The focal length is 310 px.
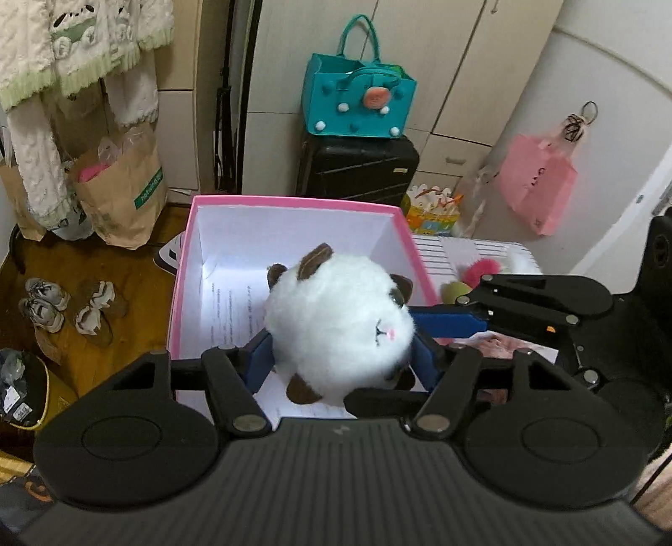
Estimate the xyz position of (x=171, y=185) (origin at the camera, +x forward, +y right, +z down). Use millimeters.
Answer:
(1139, -688, -306)

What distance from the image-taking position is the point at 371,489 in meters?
0.041

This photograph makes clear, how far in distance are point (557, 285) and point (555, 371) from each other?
0.333 ft

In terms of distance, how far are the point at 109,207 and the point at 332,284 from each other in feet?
2.972

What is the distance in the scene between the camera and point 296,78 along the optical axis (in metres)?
0.830

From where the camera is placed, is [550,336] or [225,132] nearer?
[550,336]

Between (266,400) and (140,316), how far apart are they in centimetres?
88.6

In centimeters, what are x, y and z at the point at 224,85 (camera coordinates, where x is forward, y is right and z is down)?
(98.0, -42.4, -64.7)

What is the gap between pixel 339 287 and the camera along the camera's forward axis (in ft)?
0.431

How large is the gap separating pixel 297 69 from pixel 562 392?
0.974 metres

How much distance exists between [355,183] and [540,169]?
0.657 meters

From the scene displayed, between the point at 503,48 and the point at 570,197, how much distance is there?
580 millimetres

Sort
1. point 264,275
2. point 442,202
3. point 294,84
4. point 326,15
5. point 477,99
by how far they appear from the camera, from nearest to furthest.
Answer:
point 264,275, point 326,15, point 294,84, point 477,99, point 442,202

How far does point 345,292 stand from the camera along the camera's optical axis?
0.130 m

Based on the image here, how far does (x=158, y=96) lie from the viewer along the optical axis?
84.4cm

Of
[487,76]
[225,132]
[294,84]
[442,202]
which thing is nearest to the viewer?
[294,84]

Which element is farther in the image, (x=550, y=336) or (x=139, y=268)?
(x=139, y=268)

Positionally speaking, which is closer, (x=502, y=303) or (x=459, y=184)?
(x=502, y=303)

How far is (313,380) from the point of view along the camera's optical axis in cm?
12.4

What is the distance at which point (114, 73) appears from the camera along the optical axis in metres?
0.533

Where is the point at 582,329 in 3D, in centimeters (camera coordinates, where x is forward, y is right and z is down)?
(12.1, 12.4, 3.6)

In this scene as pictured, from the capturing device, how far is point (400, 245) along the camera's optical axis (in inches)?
12.09

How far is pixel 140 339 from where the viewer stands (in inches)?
33.76
